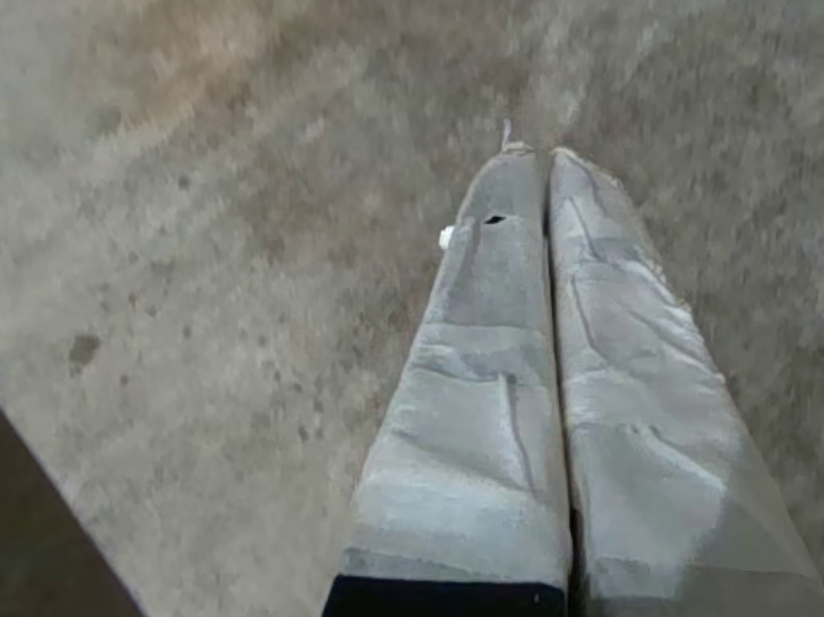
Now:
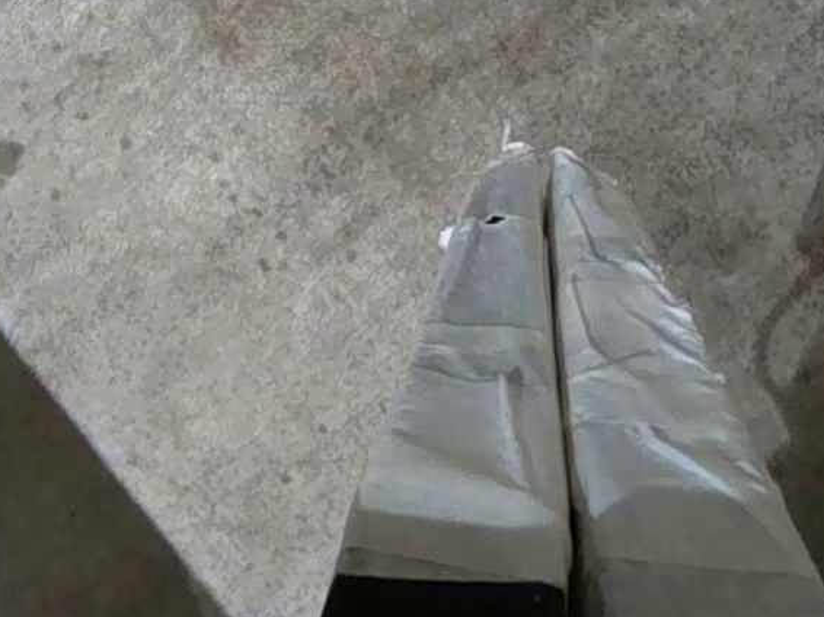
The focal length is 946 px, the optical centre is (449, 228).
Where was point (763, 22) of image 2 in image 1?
[713, 213]
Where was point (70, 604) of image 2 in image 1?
out of view
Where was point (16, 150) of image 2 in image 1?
[93, 342]
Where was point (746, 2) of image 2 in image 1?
[697, 198]
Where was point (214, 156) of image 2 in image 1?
[262, 341]
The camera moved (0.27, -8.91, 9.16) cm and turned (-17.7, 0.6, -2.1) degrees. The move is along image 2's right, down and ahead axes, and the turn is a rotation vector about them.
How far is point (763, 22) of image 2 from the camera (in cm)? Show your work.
Same point in image 1: (713, 213)
Lens distortion: small
Without the rotation = (713, 213) rotated by (17.7, -0.6, 2.1) degrees = (722, -80)
Shift in y = -80 - 22 = -102 px
Pixels from centre = -80 - 228 = -308 px
Depth = (focal length * move down - pixels from centre * move ahead) / shift = (946 * (-8.91) - (-308) * 9.16) / (-102) = (-8428.86 - (-2821.28)) / (-102) = -5607.58 / (-102) = 55.0 cm
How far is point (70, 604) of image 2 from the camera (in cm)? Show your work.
Same point in image 1: out of view, so can't triangulate
Depth by eye: about 58.3 cm
